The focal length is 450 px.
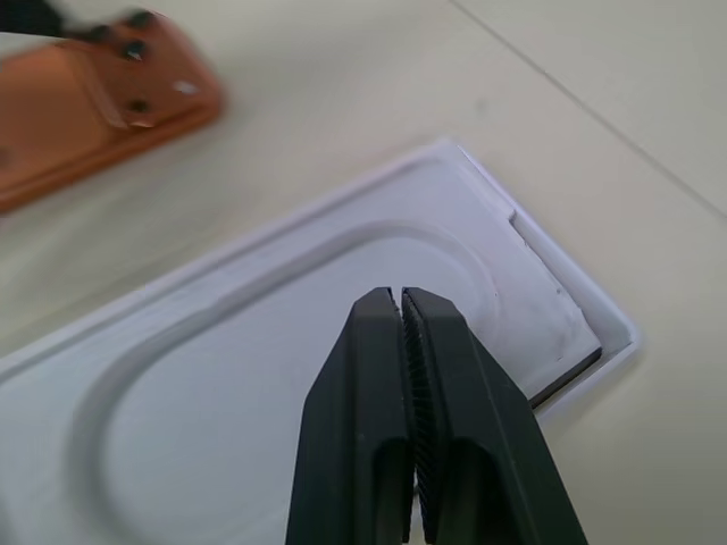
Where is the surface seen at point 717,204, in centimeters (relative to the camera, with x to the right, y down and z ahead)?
(15.3, -2.9, 18.9)

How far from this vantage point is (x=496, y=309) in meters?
0.135

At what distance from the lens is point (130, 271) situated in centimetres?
16.1

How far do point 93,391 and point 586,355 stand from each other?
0.469 ft

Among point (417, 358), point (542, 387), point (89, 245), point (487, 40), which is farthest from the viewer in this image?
point (487, 40)

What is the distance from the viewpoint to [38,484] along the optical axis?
109 millimetres

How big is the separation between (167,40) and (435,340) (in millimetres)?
214

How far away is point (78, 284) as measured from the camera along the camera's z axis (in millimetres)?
160

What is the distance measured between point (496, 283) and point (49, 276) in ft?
0.522

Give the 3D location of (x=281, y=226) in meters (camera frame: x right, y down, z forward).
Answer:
(-0.026, -0.016, 0.153)

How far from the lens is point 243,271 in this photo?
14.6 cm

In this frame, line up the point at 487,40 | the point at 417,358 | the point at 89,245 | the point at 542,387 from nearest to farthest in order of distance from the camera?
the point at 417,358 < the point at 542,387 < the point at 89,245 < the point at 487,40

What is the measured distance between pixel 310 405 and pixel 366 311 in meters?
0.019

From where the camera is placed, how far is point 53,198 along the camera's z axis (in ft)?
0.625

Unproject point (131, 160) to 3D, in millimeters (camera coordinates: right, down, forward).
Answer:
(-100, -50, 197)

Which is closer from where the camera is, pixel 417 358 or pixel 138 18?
pixel 417 358

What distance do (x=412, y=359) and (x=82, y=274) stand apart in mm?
143

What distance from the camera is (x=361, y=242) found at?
0.144m

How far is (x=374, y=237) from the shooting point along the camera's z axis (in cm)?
14.5

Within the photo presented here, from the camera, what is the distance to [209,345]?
12.4 cm

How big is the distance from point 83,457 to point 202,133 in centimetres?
14.9

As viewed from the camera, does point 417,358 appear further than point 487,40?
No

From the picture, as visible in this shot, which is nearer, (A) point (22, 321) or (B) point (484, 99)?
(A) point (22, 321)
